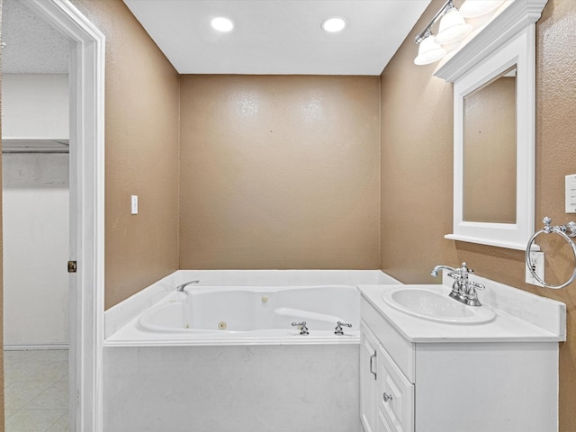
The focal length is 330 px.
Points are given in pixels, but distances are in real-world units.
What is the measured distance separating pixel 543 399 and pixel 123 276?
1985 mm

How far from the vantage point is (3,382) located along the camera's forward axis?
106cm

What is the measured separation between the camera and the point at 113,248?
182cm

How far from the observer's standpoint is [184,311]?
252 centimetres

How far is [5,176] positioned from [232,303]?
2.41 m

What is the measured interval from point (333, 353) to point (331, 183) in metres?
1.56

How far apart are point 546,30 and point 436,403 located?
127 centimetres

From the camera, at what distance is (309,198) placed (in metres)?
2.92

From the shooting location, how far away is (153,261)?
2.36 m

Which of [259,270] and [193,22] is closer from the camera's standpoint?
[193,22]

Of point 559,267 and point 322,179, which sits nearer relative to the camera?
point 559,267

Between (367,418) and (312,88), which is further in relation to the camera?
(312,88)

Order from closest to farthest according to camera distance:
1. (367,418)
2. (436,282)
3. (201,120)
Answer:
(367,418) → (436,282) → (201,120)

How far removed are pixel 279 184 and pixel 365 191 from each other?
0.77 m

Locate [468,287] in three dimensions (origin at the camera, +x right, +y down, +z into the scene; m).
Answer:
(0.78, 0.31, 1.44)

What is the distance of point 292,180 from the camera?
2.91 metres

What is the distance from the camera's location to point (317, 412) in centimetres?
173

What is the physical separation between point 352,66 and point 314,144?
69 centimetres

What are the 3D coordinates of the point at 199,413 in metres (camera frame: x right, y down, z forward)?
(-0.46, 1.02, 1.71)

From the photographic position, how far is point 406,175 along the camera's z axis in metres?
2.33

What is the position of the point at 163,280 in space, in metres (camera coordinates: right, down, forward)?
(-0.95, 0.49, 2.53)

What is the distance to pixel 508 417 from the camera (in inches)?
39.9

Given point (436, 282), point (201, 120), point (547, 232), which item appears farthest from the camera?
point (201, 120)
